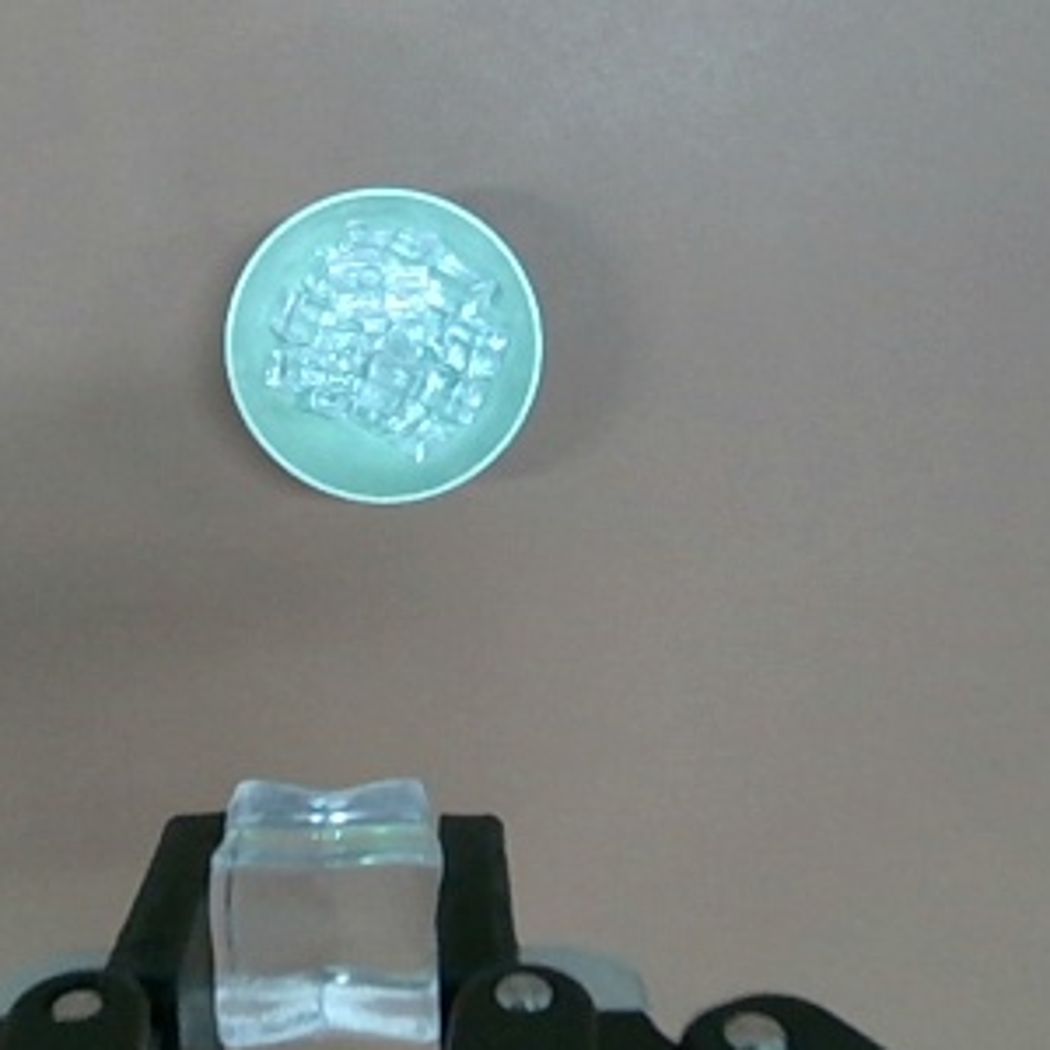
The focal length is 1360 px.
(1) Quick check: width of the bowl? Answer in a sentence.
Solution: It's about 0.137 m across.
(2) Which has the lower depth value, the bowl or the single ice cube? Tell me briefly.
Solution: The single ice cube, it seems.
